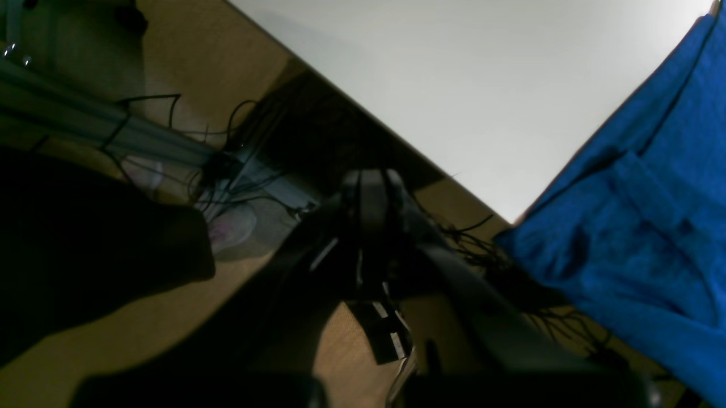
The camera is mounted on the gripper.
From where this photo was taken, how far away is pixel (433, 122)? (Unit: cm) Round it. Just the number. 23
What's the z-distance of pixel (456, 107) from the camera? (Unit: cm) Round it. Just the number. 23
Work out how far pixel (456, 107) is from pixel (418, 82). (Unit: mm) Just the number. 33
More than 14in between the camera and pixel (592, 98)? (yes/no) no
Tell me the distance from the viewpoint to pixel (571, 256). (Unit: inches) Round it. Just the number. 9
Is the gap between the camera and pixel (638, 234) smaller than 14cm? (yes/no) no
